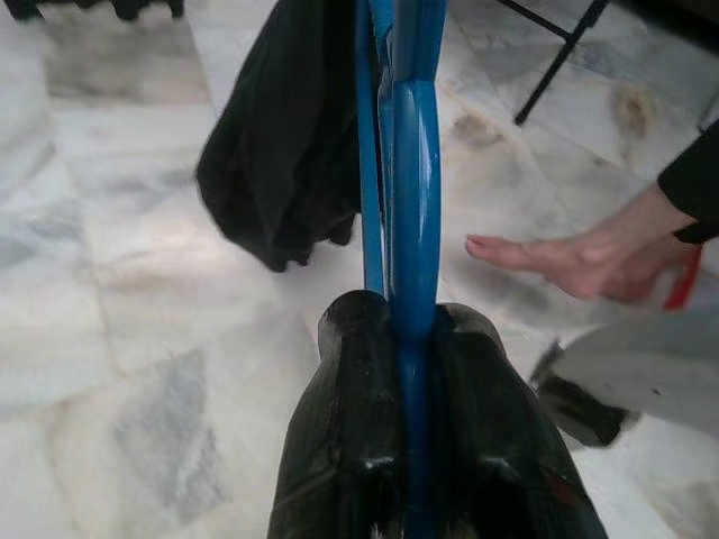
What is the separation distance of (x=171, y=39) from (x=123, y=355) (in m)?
0.662

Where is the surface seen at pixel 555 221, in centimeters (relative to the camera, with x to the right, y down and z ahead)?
(39.4, -10.6, 94.7)

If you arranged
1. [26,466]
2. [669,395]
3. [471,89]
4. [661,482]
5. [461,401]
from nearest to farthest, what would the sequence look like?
[461,401], [669,395], [26,466], [661,482], [471,89]

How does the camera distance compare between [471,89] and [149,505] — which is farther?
[471,89]

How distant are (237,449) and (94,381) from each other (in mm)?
245

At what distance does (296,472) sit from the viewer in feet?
0.198

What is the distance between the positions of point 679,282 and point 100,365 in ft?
3.233

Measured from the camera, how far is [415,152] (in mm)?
77

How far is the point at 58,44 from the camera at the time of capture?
2.994ft

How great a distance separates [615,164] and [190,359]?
3.187ft

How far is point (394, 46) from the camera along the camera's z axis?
0.256 ft

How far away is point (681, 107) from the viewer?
1118 millimetres

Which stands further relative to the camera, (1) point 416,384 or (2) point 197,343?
(2) point 197,343

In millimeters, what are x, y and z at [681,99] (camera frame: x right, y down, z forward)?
(782, -433, 1128)

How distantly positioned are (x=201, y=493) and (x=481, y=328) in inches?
28.52

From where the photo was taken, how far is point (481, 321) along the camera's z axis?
3.20 inches

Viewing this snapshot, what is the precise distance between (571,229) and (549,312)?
7.76 inches

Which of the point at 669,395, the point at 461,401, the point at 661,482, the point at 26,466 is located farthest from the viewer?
the point at 661,482

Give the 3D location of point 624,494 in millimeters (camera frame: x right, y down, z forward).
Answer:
(435, 374, 770)

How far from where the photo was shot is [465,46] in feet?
3.560

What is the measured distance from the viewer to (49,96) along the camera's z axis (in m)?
0.871

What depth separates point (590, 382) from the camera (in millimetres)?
393

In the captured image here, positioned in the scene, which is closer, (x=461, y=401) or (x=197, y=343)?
(x=461, y=401)
